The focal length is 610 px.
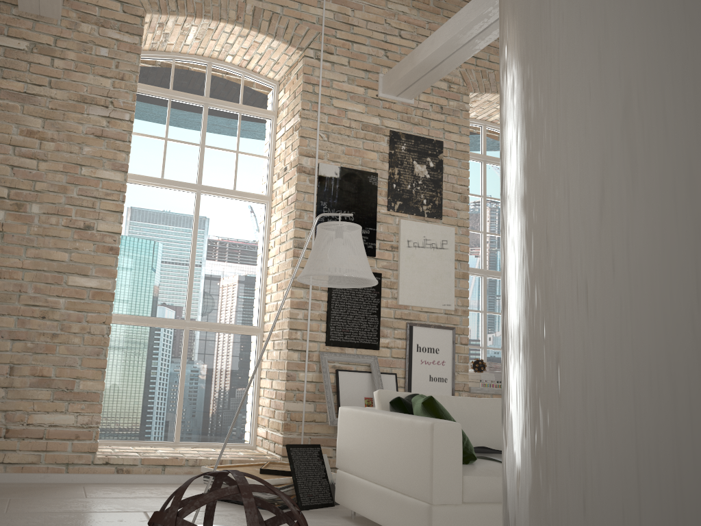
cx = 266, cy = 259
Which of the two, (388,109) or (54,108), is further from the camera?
(388,109)

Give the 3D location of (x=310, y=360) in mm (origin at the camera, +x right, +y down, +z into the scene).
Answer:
(368, 840, 5094)

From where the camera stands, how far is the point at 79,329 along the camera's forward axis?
4.53m

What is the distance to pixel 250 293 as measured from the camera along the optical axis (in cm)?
574

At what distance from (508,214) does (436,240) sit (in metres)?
5.66

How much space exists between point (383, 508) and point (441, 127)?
383cm

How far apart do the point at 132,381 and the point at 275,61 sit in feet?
10.6

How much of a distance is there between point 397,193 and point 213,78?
210cm

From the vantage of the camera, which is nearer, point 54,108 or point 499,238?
point 54,108

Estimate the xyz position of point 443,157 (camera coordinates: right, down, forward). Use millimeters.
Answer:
(1706, -979, 5863)

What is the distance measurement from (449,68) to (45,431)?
14.2 ft

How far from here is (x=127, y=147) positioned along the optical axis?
486cm

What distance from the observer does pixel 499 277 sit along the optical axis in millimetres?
6690

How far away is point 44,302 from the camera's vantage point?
4.48 m

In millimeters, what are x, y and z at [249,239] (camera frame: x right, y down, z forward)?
(-161, -195, 5823)

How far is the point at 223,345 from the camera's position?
5.58 meters

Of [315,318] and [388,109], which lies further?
[388,109]

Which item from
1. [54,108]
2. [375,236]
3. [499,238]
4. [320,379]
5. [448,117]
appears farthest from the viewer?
[499,238]

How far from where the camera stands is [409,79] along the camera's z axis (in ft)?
17.8

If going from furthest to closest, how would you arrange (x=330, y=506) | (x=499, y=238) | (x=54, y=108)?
1. (x=499, y=238)
2. (x=54, y=108)
3. (x=330, y=506)

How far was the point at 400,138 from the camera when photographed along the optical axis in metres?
5.72

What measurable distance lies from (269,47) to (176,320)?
2.62m

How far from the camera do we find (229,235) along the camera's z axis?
5.76m
